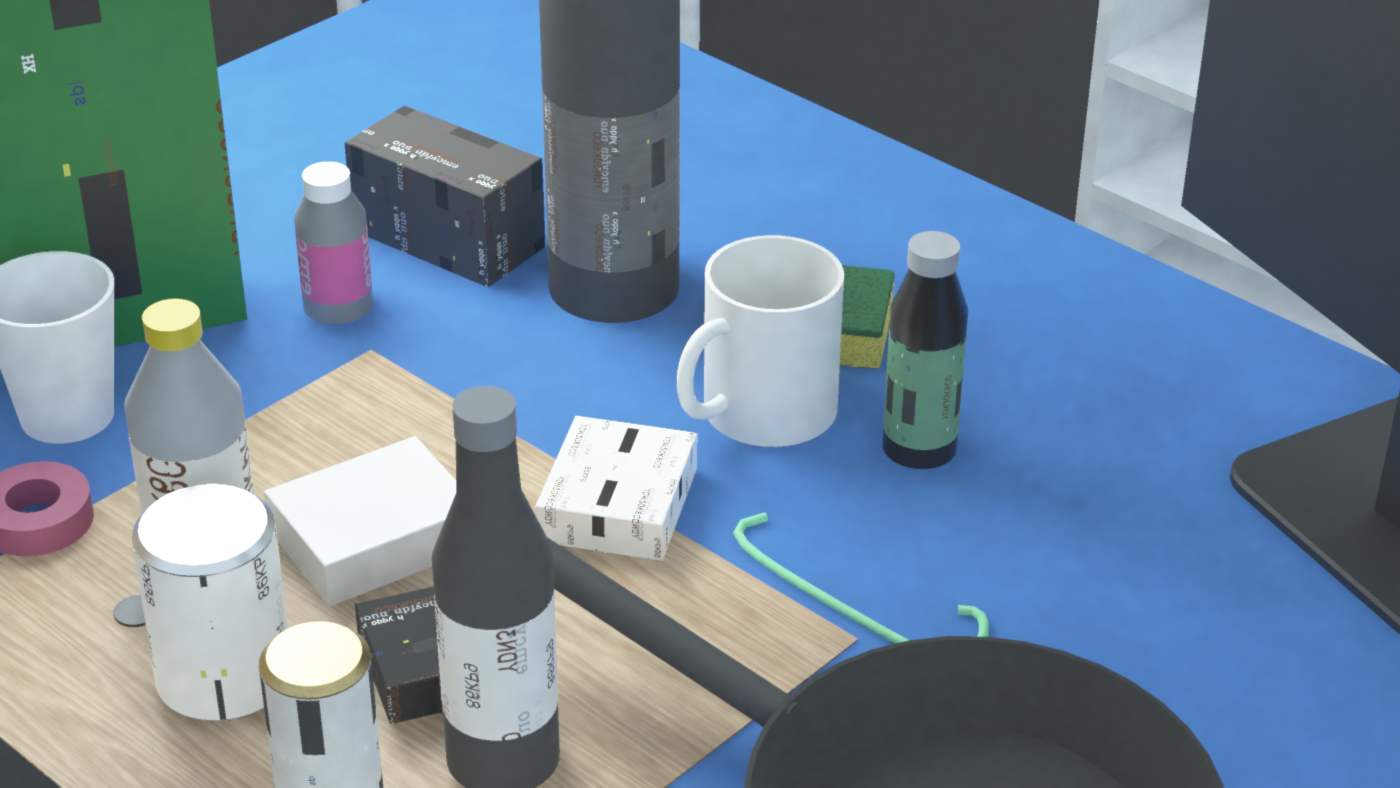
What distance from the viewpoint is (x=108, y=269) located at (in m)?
1.537

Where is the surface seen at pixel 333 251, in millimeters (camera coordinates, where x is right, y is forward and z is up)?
(-236, 1626, 92)

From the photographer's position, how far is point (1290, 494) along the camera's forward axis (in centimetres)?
150.5

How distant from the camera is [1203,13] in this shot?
272.2cm

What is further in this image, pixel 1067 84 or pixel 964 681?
pixel 1067 84

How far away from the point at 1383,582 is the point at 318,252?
27.25 inches

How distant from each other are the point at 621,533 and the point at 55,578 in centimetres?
32.6

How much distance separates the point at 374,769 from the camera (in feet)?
4.045

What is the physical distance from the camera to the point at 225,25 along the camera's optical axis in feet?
10.990

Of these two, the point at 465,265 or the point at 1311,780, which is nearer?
the point at 1311,780

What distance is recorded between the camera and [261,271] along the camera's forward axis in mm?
1709

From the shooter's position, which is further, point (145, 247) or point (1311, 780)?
point (145, 247)

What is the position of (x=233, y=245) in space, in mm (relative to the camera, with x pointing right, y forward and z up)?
(-301, 1626, 96)

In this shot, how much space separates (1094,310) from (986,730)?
16.50 inches

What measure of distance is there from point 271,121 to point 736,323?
52.1cm

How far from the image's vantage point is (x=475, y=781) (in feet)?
4.292

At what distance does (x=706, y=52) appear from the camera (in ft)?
10.822
